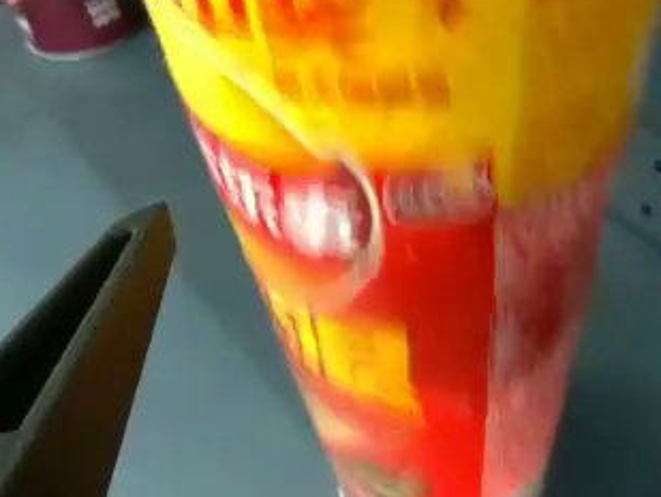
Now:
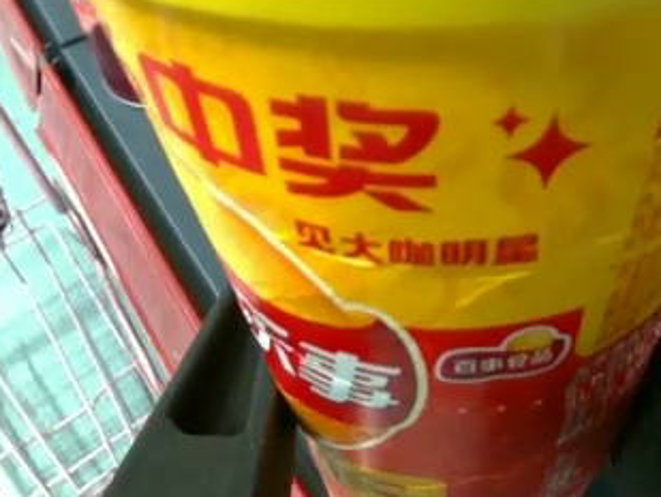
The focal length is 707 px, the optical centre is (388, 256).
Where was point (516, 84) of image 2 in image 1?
moved
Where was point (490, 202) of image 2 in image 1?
moved
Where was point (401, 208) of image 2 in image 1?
moved
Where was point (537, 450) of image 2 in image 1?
on the gripper
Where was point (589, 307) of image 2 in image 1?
on the gripper
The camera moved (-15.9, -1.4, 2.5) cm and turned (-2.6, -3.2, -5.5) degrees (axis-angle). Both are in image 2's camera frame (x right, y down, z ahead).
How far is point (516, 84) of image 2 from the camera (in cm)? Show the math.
Match in image 1: it moved, so can't triangulate
Estimated depth ≈ 4.5 cm
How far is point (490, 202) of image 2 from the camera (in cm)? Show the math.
Match in image 1: it moved, so can't triangulate
Estimated depth ≈ 5.3 cm
